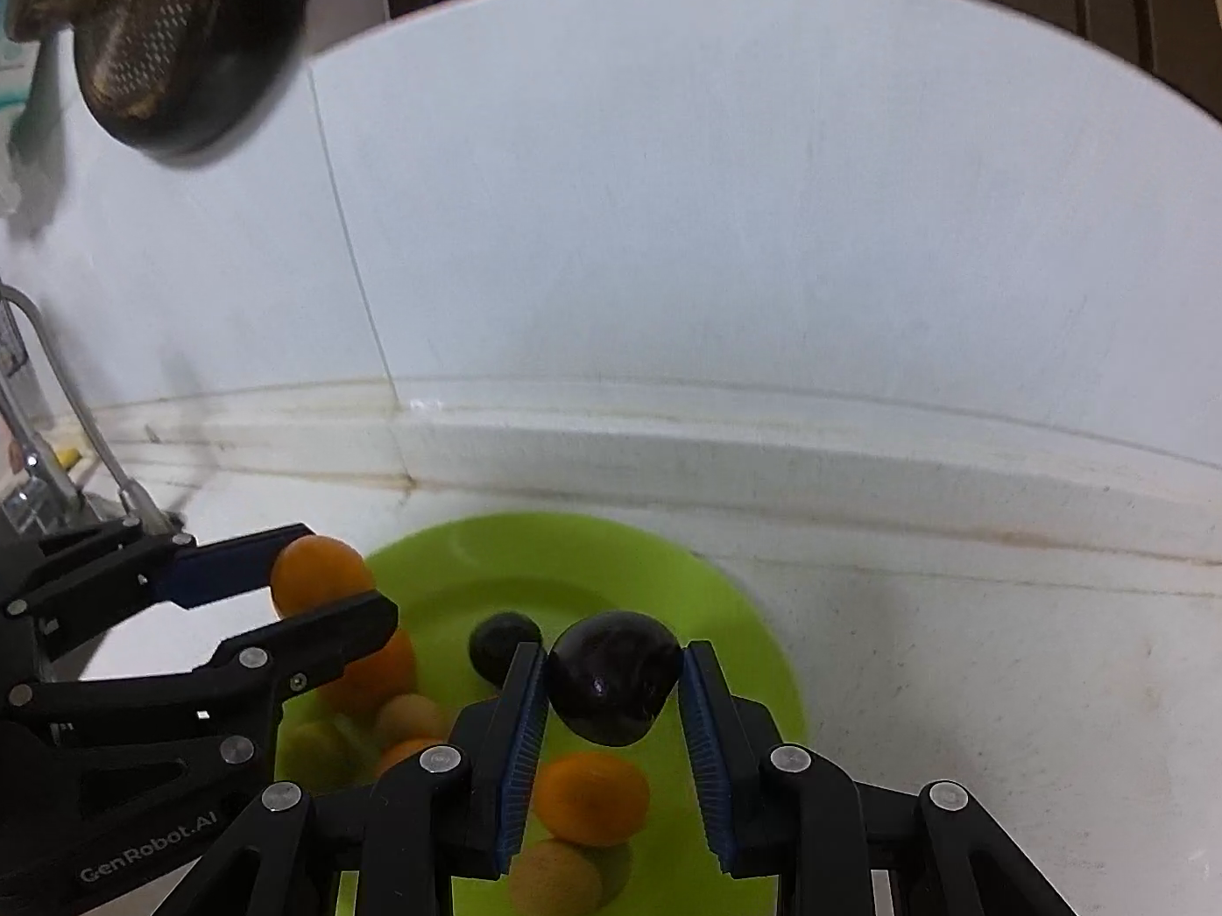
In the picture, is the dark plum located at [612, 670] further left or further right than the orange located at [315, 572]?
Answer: right
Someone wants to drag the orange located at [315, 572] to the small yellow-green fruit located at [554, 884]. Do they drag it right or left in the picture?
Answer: right
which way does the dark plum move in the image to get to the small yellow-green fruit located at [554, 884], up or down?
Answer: down
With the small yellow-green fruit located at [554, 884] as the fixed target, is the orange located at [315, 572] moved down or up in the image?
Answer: down
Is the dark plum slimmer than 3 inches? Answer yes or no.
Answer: yes
